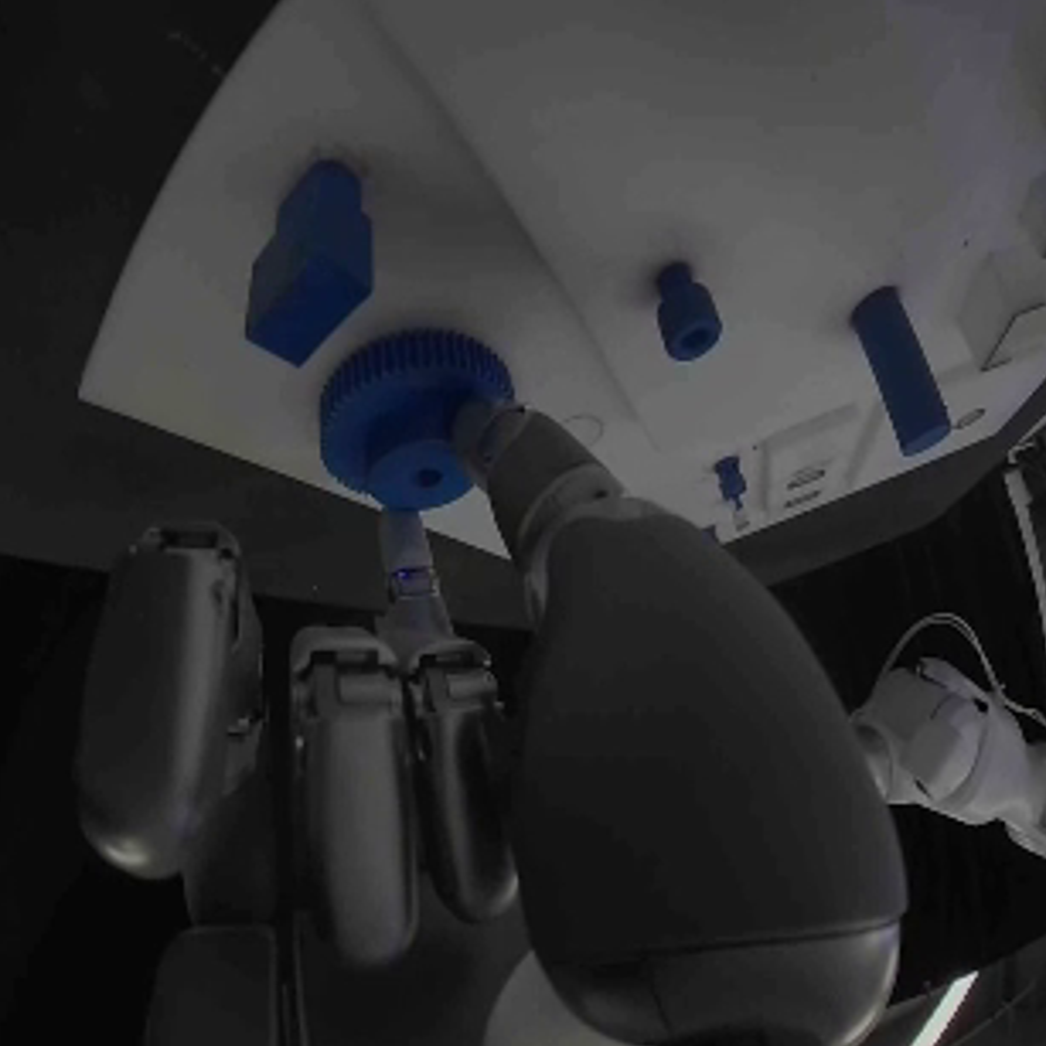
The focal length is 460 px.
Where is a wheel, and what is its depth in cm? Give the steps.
Position in the image: (413, 413)
Edge pixels: (369, 496), (445, 332)
Apparent size = √((445 − 369)² + (496 − 332)²) = 181 px
True size ≈ 4.6 cm
Distance = focal length × true size ÷ apparent size = 460 × 4.6 ÷ 181 = 11.7 cm
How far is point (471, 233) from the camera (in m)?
0.088
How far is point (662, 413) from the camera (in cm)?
14.4
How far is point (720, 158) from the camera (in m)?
0.066
